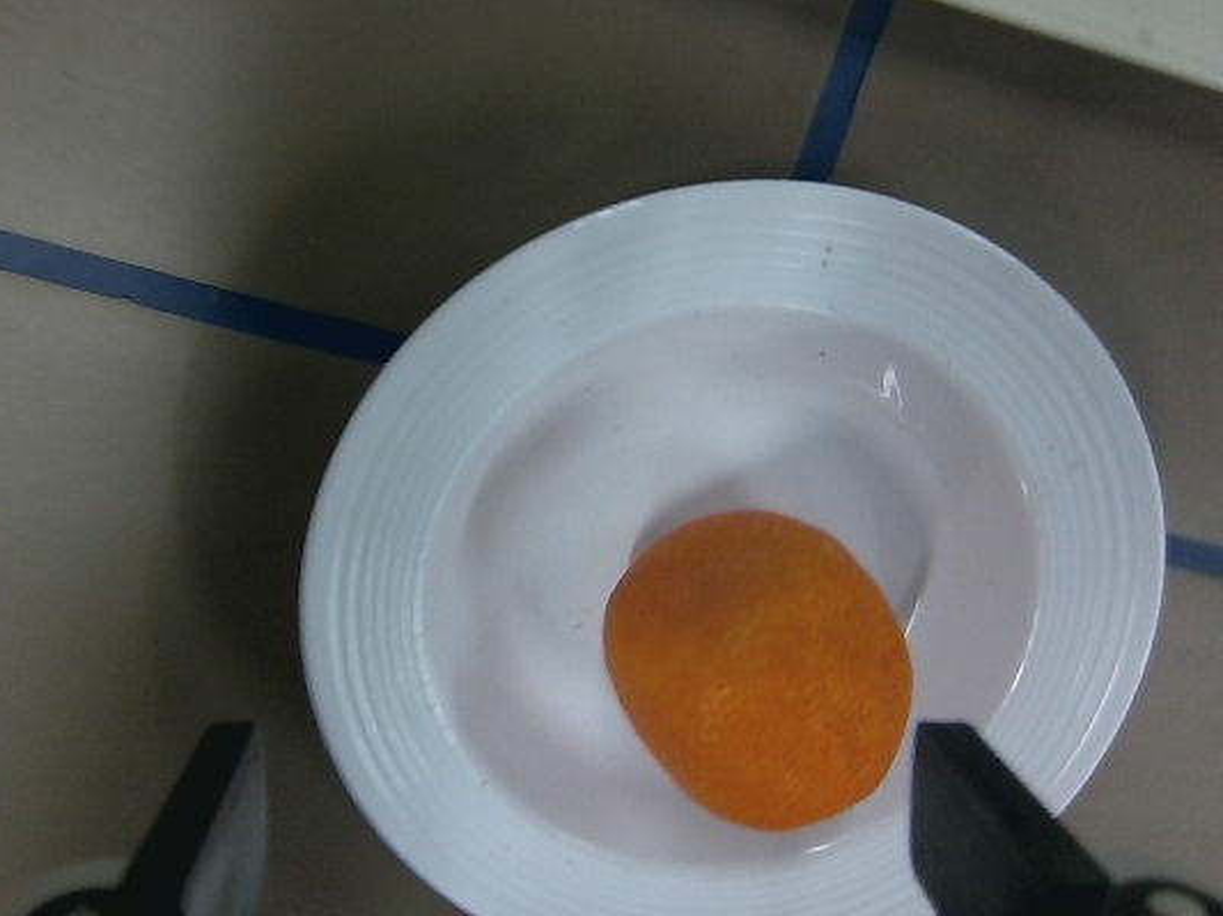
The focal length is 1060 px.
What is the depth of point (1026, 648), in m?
0.286
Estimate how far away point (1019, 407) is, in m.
0.265
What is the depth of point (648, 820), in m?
0.301
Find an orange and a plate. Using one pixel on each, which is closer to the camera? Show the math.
Orange: at (756, 650), depth: about 23.5 cm
Plate: at (822, 354), depth: about 26.6 cm
Compare the depths: 23.5 < 26.6
Closer: orange
